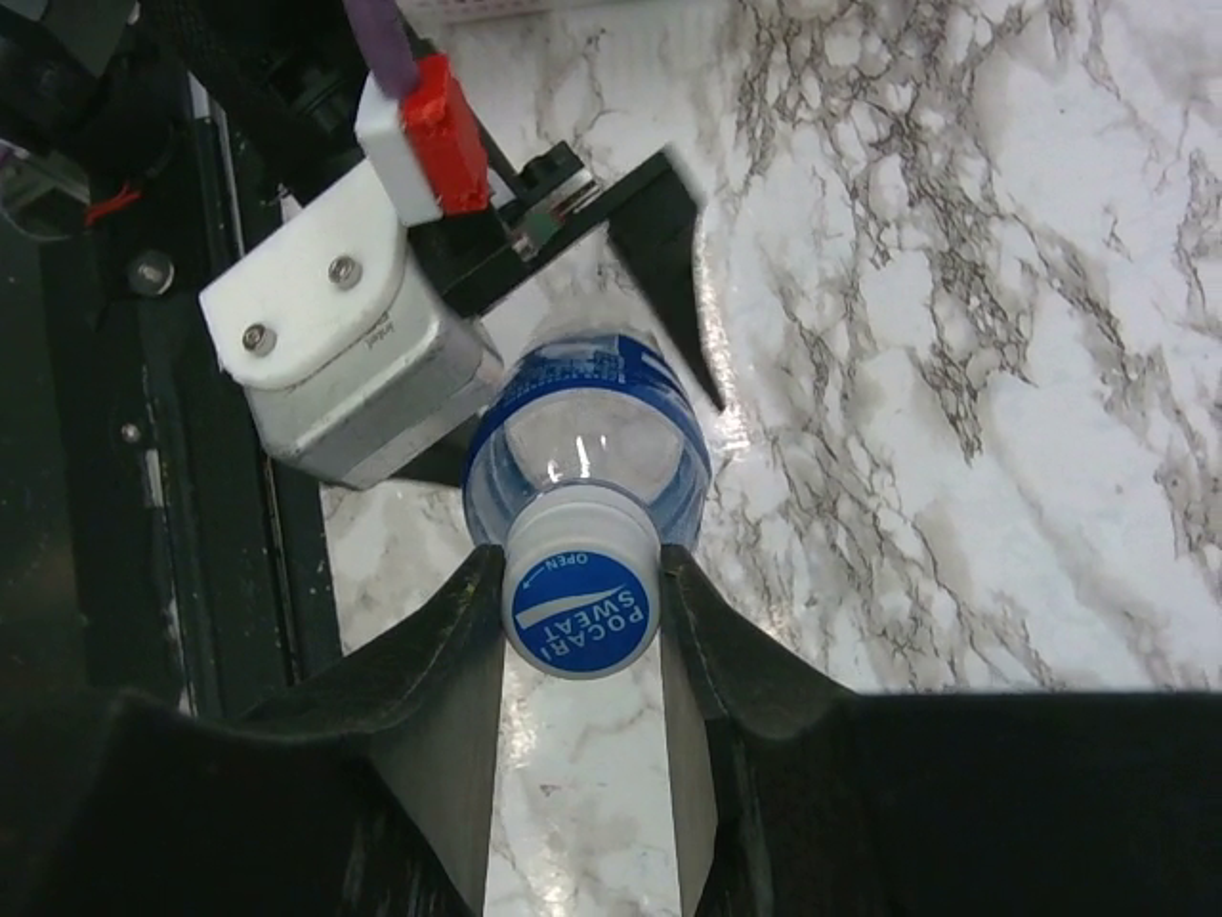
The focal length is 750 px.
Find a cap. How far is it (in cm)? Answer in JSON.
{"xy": [583, 549], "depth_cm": 13.1}
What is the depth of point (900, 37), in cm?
44.3
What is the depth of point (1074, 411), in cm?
41.7
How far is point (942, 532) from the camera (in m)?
0.418
